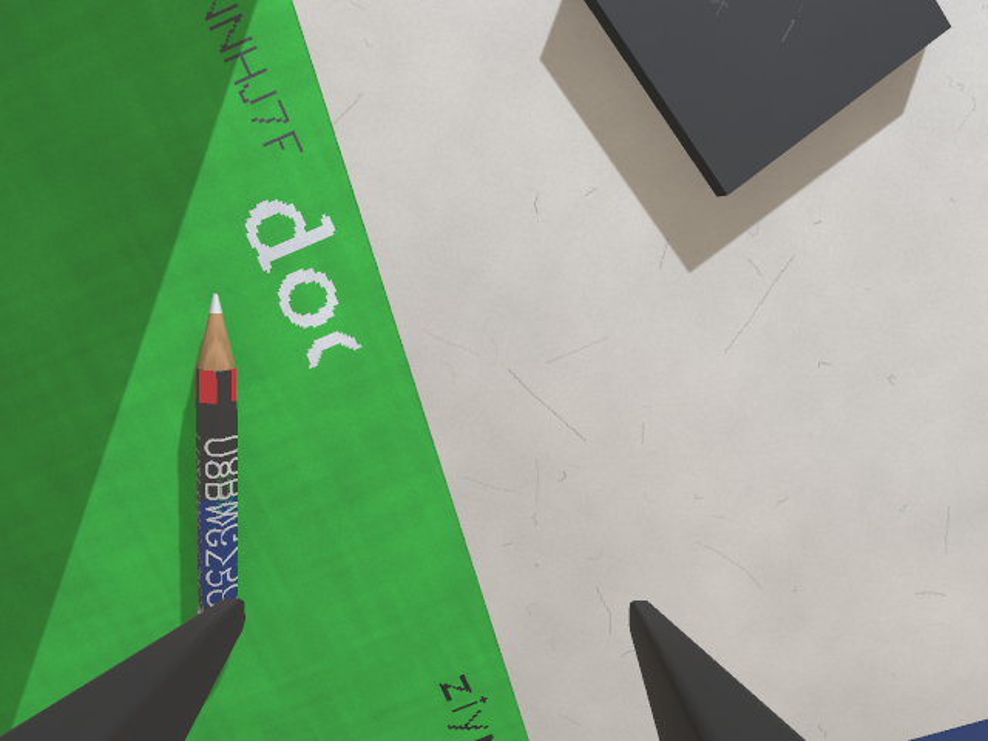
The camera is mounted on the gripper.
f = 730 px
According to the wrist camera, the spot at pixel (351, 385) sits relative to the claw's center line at 1.0 in up.
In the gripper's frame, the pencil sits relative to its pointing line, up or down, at 0.3 in up.
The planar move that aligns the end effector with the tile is 2.8 in to the right and 4.0 in up.
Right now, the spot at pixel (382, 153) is 4.3 in from the gripper tips.
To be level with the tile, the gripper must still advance 2.5 in.
